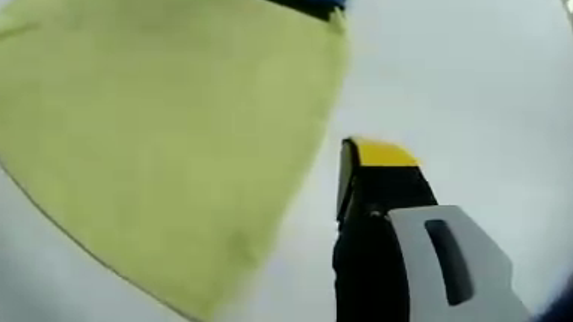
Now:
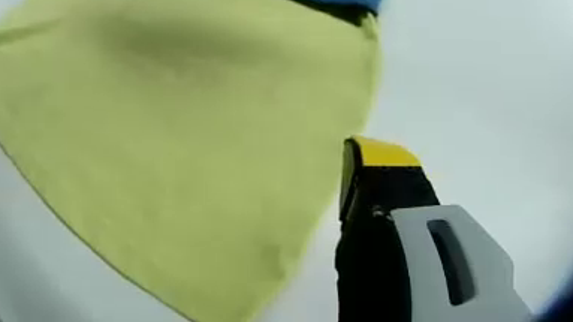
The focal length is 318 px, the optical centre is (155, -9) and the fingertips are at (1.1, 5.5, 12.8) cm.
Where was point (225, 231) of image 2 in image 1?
[197, 221]
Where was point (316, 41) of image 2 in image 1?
[285, 36]
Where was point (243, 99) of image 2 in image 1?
[214, 94]
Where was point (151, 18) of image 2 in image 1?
[127, 17]
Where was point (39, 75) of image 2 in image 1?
[20, 75]
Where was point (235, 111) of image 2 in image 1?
[207, 105]
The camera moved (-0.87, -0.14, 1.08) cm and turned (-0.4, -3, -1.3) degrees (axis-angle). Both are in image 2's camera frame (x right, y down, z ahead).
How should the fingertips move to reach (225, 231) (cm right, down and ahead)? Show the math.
Match in image 1: (197, 221)
Lens distortion: too large to triangulate
Depth by eye ≈ 12.9 cm
Right of the camera ≈ 3.7 cm
Down from the camera ≈ 12.6 cm
Offset = (right, down, depth) - fingertips = (3.7, 12.6, 12.9) - (1.1, 5.5, 12.8) = (2.6, 7.1, 0.1) cm
If I closed now, would that point be between the fingertips? no
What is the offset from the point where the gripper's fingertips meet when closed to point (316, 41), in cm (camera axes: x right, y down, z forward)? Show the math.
Match in image 1: (285, 36)
Lens distortion: too large to triangulate
Depth by eye ≈ 21.8 cm
Right of the camera ≈ 12.3 cm
Down from the camera ≈ 3.8 cm
Offset = (right, down, depth) - fingertips = (12.3, 3.8, 21.8) - (1.1, 5.5, 12.8) = (11.2, -1.7, 9.0) cm
If I closed now, would that point be between the fingertips? no
